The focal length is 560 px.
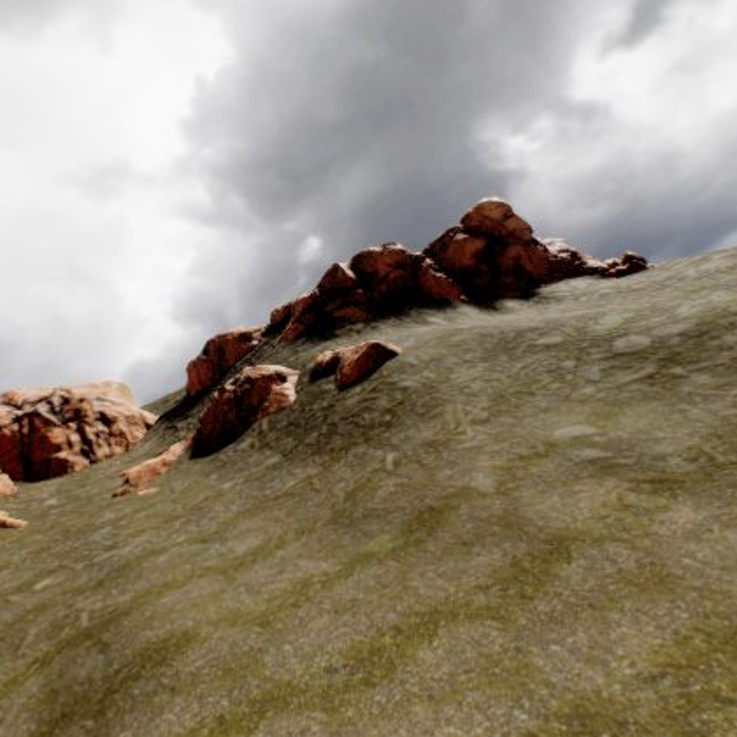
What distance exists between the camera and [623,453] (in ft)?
46.4

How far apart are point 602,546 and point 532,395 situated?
8509 mm

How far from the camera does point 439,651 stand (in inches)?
357

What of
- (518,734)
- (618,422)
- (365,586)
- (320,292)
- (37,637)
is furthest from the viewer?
(320,292)

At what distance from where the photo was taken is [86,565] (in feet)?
57.5

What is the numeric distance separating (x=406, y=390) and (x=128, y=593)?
11.4 meters

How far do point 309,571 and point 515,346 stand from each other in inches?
533

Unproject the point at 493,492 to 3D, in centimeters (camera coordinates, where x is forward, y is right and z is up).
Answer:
(1381, 290, -286)

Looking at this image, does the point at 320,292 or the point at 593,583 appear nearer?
the point at 593,583

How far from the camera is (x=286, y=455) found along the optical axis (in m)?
22.0

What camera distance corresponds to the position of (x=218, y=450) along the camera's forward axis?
1044 inches

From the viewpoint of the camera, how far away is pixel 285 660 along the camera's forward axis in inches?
383

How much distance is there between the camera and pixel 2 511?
26.0 m

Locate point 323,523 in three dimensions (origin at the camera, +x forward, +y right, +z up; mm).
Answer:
(15376, -1247, -4074)

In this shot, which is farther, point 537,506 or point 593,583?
point 537,506

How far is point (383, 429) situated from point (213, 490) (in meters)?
7.00

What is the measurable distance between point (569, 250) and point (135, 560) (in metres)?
36.8

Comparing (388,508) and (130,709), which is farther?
(388,508)

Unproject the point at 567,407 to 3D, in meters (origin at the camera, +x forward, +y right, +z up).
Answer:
(17.50, 5.92, -1.12)

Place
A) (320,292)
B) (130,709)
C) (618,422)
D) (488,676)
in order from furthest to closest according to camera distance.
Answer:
(320,292), (618,422), (130,709), (488,676)

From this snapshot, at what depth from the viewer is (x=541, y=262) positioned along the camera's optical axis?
4110 cm

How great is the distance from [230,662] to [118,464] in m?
26.8

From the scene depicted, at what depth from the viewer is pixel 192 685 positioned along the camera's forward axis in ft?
31.4
